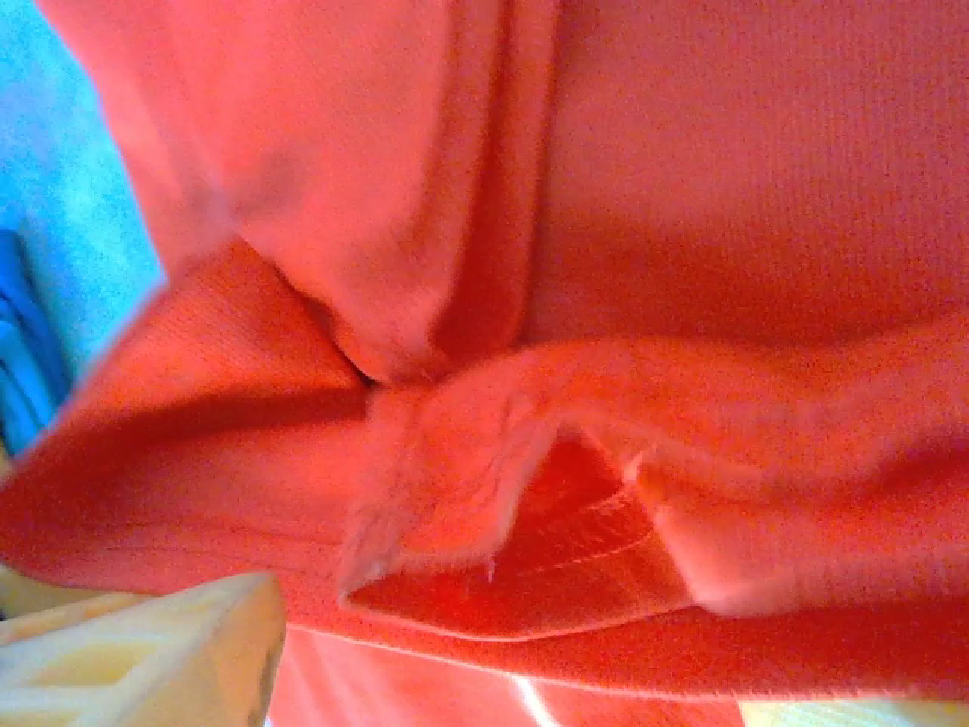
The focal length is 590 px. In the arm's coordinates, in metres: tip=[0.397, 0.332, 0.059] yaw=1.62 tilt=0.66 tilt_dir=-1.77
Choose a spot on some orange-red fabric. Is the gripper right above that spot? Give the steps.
Orange-red fabric: pixel (448, 306)
Going straight down, the gripper lands at: (508, 587)
Gap right in the image ≈ -0.028 m
Gap up in the image ≈ 0.039 m
Image right, in the arm's axes = (cos(yaw), sin(yaw)) = (cos(1.62), sin(1.62)) = (-0.049, 0.999)
Image up, in the arm's axes = (-sin(yaw), cos(yaw)) = (-0.999, -0.049)
Move = gap right * image right + gap up * image up = -0.028 * (-0.049, 0.999) + 0.039 * (-0.999, -0.049) = (-0.038, -0.030) m
Target = tip + move = (0.397, 0.332) + (-0.038, -0.030) = (0.359, 0.302) m
Distance to move = sqrt((-0.038)^2 + (-0.030)^2) = 0.048 m
Lined up (within 0.02 m)? 0.048 >= 0.02, so no
